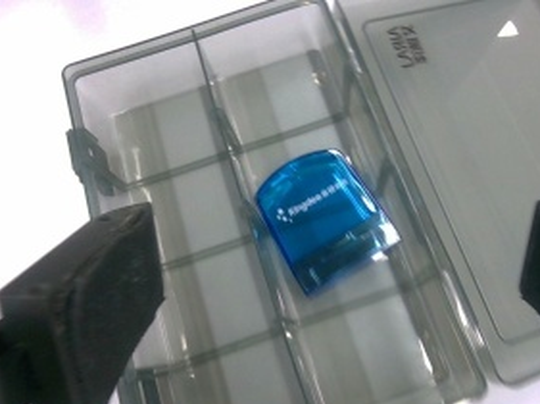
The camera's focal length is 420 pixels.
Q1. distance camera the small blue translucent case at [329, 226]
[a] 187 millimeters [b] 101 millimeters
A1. a

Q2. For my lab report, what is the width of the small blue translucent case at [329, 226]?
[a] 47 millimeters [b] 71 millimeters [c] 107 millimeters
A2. a

